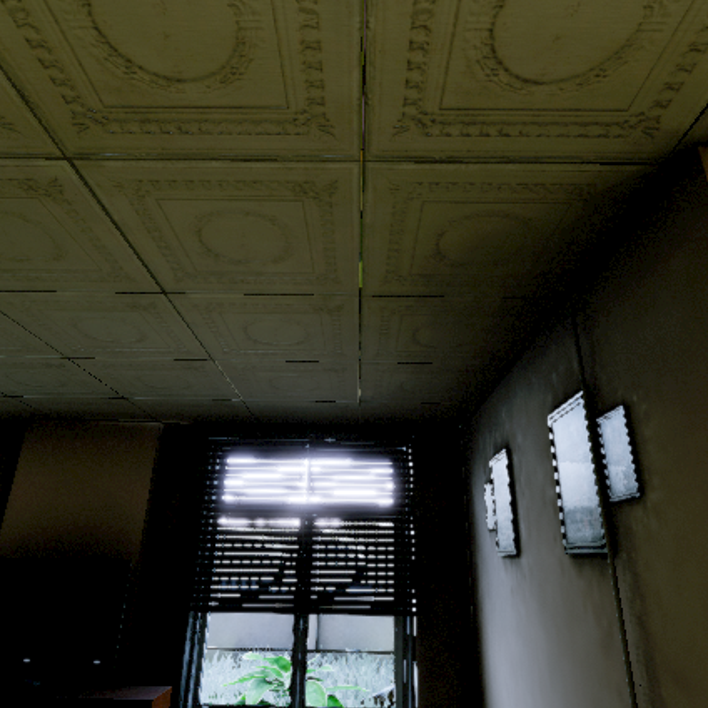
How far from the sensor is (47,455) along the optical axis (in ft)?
17.1

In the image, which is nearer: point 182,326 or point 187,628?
point 182,326

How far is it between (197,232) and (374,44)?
1.13m

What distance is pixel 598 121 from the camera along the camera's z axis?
159cm

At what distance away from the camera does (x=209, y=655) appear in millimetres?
10308

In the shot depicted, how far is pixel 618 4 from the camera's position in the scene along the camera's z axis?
124cm

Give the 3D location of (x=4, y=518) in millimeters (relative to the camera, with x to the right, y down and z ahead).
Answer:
(-3248, 1510, 5016)

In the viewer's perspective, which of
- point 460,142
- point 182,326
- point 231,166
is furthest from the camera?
point 182,326

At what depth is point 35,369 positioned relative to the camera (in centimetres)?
391

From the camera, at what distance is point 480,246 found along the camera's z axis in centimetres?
225

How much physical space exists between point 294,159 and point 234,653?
10.8m

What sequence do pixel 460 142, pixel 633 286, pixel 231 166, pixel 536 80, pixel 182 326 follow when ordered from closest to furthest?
pixel 536 80 → pixel 460 142 → pixel 231 166 → pixel 633 286 → pixel 182 326

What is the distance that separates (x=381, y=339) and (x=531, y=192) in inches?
59.1

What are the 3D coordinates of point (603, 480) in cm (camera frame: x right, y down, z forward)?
(107, 53, 231)

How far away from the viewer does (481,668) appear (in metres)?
4.57

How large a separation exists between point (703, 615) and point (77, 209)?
8.38 ft

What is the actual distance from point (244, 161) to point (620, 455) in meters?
1.81

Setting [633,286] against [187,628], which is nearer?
[633,286]

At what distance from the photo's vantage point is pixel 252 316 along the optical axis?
2.96m

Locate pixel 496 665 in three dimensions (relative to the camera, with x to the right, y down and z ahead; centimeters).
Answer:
(106, 230, 408)

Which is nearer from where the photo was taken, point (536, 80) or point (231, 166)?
point (536, 80)

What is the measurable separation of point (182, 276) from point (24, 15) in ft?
4.37

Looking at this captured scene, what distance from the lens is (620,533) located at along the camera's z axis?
2170mm
